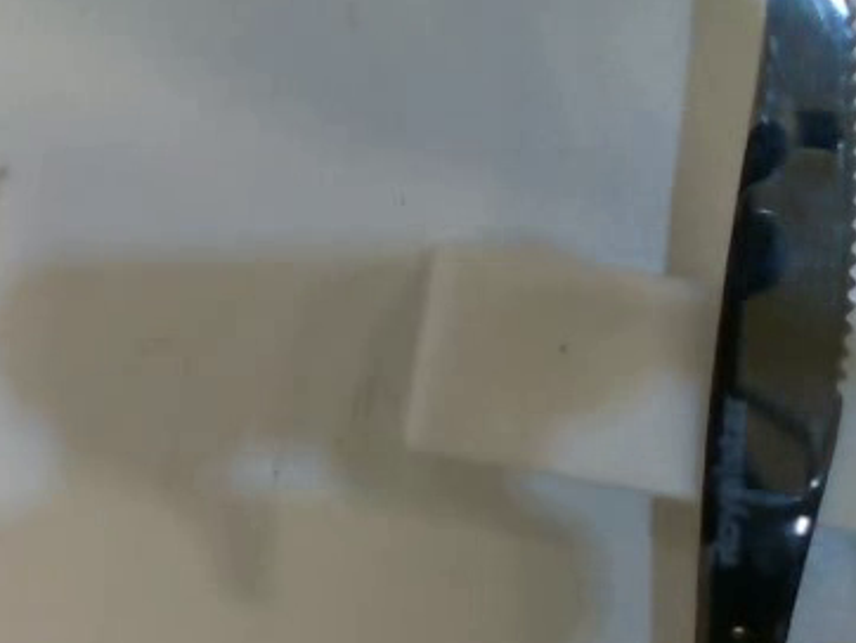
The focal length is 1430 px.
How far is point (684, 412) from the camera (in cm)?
21.4
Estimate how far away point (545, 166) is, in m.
0.223
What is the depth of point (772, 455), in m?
0.206
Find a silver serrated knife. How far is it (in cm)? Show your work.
Position in the image: (783, 395)
Opposite edges: (706, 438), (833, 453)
Span in pixels = √((833 - 706)² + (453 - 438)²) = 128 px
True span ≈ 1.7 cm
Depth = focal length · true span / span in pixels = 1430 · 1.7 / 128 = 19.0 cm
